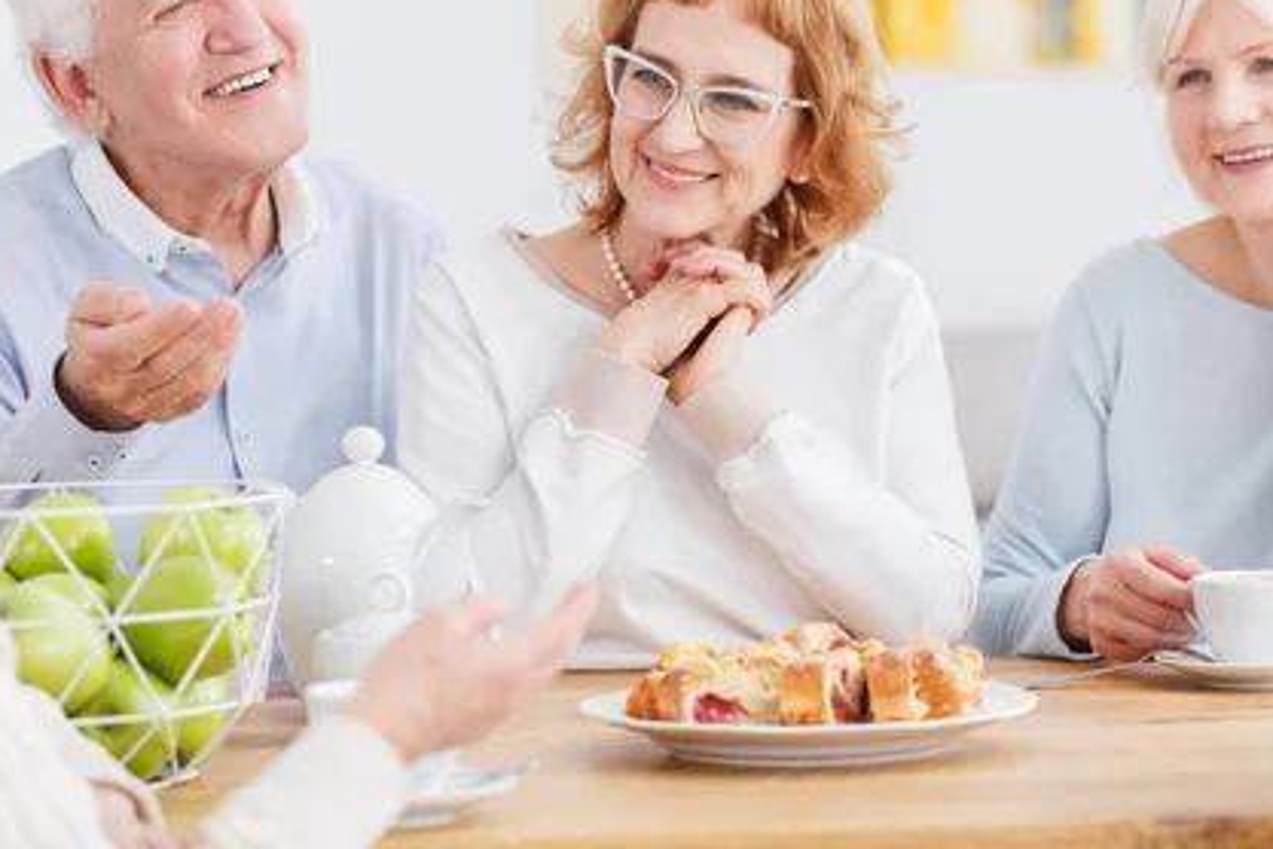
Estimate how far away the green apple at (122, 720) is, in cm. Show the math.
Opposite edges: (93, 698), (175, 761)
Actual span ≈ 5.8 cm
Span in pixels = √((175 - 93)² + (761 - 698)²) = 103 px
Focal length ≈ 4290 px
Depth = focal length · actual span / span in pixels = 4290 · 5.8 / 103 = 241.6 cm
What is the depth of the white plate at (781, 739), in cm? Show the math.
Opposite edges: (587, 718), (1037, 707)
Actual span ≈ 25.9 cm
Span in pixels = √((1037 - 587)² + (718 - 707)²) = 450 px
Depth = focal length · actual span / span in pixels = 4290 · 25.9 / 450 = 246.9 cm
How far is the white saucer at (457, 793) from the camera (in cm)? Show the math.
Opposite edges: (400, 827), (514, 768)
Actual span ≈ 7.0 cm
Span in pixels = √((514 - 400)² + (827 - 768)²) = 128 px
Depth = focal length · actual span / span in pixels = 4290 · 7.0 / 128 = 234.6 cm
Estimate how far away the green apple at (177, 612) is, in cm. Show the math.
Opposite edges: (120, 619), (251, 620)
Actual span ≈ 7.3 cm
Span in pixels = √((251 - 120)² + (620 - 619)²) = 131 px
Depth = focal length · actual span / span in pixels = 4290 · 7.3 / 131 = 239.1 cm
